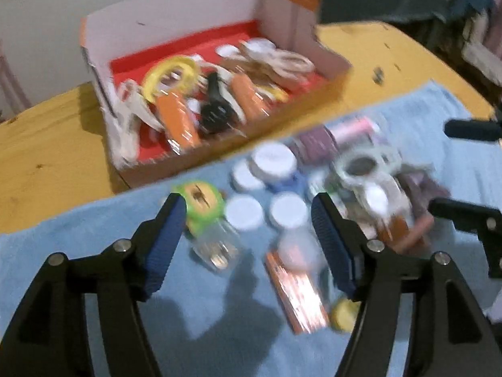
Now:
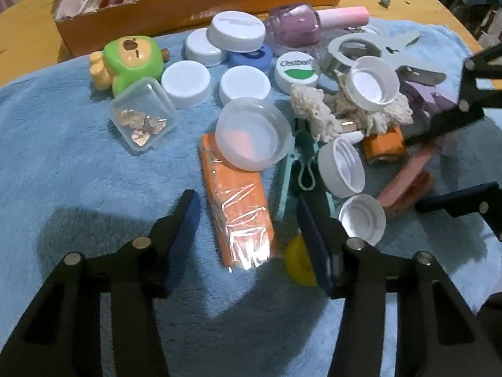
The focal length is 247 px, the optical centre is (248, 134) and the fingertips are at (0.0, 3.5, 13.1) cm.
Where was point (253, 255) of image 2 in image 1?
[314, 324]
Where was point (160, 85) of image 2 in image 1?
[227, 222]
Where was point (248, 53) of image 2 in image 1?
[285, 181]
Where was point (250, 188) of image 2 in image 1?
[306, 283]
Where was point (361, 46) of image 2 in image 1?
[369, 161]
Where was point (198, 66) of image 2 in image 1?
[250, 200]
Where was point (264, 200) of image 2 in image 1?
[316, 289]
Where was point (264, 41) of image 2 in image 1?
[296, 168]
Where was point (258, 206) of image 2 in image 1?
[313, 294]
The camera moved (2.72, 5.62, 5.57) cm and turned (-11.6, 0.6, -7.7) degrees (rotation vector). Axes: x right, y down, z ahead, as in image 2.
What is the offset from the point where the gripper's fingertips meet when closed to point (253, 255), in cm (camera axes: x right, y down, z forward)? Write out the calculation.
Match in image 1: (314, 324)
Lens distortion: too large to triangulate
Depth by eye ≈ 10.6 cm
Right of the camera ≈ 0.2 cm
Down from the camera ≈ 5.7 cm
From the fingertips = (right, down, depth) − fingertips = (0.2, 5.7, 10.6) − (0.0, 3.5, 13.1) = (0.2, 2.2, -2.5) cm
Would the fingertips close on that exact spot? maybe
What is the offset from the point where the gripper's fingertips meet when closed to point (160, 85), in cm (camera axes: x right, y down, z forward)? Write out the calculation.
Match in image 1: (227, 222)
Lens distortion: too large to triangulate
Depth by eye ≈ 13.0 cm
Right of the camera ≈ -4.9 cm
Down from the camera ≈ -2.7 cm
From the fingertips = (right, down, depth) − fingertips = (-4.9, -2.7, 13.0) − (0.0, 3.5, 13.1) = (-4.9, -6.2, -0.1) cm
Would the fingertips close on that exact spot? no
